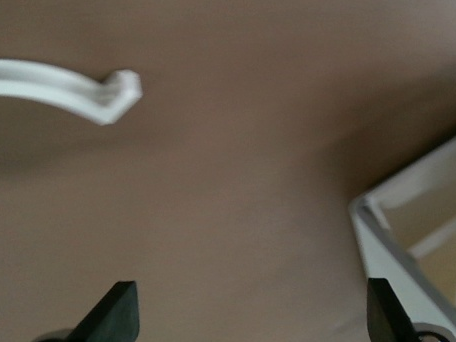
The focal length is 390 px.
Looking down the gripper's axis, the fingertips are behind the drawer at (437, 217) by 0.256 metres.
To line the gripper up with the drawer at (437, 217), it needs to move 0.183 metres right.
